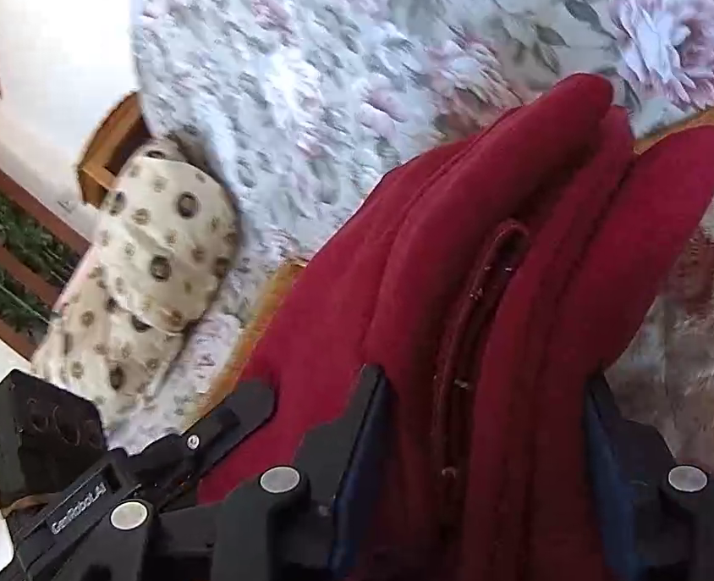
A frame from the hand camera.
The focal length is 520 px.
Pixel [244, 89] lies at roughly 603 millimetres from the camera.
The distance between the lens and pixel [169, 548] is 79 millimetres.
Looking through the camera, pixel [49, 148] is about 1918 millimetres away.
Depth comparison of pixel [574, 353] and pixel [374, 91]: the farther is pixel [374, 91].
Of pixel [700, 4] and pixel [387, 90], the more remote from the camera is pixel [387, 90].
